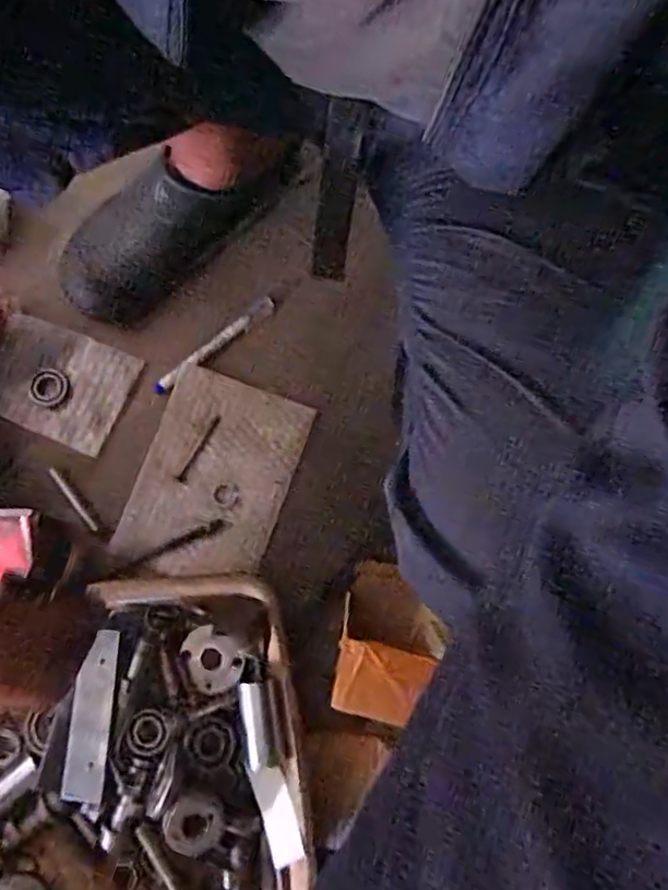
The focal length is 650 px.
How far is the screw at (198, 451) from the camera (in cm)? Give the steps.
Edge pixels: (219, 416), (178, 482)
Physical size across the view: about 7.1 cm
Apparent size = sqrt((219 - 178)^2 + (482 - 416)^2) = 78 px
Depth = focal length * physical size / apparent size = 650 * 7.1 / 78 = 59.2 cm
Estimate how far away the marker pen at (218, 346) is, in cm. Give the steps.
Edge pixels: (154, 391), (275, 299)
Physical size across the view: about 14.3 cm
Apparent size = sqrt((275 - 154)^2 + (391 - 299)^2) = 152 px
Depth = focal length * physical size / apparent size = 650 * 14.3 / 152 = 61.2 cm
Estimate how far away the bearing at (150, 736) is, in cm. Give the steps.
Edge pixels: (159, 709), (137, 756)
Physical size across the view: about 4.1 cm
Apparent size = sqrt((159 - 137)^2 + (756 - 709)^2) = 52 px
Depth = focal length * physical size / apparent size = 650 * 4.1 / 52 = 51.2 cm
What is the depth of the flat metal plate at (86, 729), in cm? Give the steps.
Edge pixels: (104, 629), (80, 805)
Physical size across the view: about 13.9 cm
Apparent size = sqrt((104 - 80)^2 + (805 - 629)^2) = 178 px
Depth = focal length * physical size / apparent size = 650 * 13.9 / 178 = 50.8 cm
